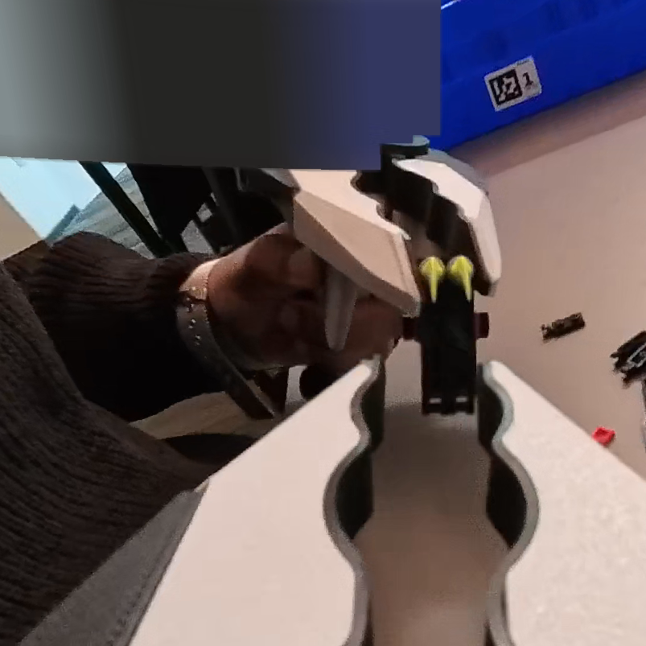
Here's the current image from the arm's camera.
The distance from the camera to point (494, 305) is 37.0 cm.
The camera depth at point (627, 216) is 37.1 cm.
The camera depth at point (216, 290) is 32.9 cm.
Point (598, 578) and point (494, 305) are 30.9 cm apart.
Point (216, 311) is at a depth of 33.4 cm.
The camera is separated from point (598, 578) by 7.1 cm.
The actual distance between point (216, 290) and point (627, 216) is close to 23.8 cm.
